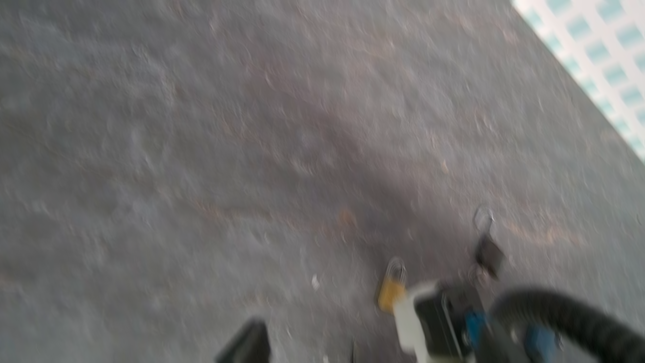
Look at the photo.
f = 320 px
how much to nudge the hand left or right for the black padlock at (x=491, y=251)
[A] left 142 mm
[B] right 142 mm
B

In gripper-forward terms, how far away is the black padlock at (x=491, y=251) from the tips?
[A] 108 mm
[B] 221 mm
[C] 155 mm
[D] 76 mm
B

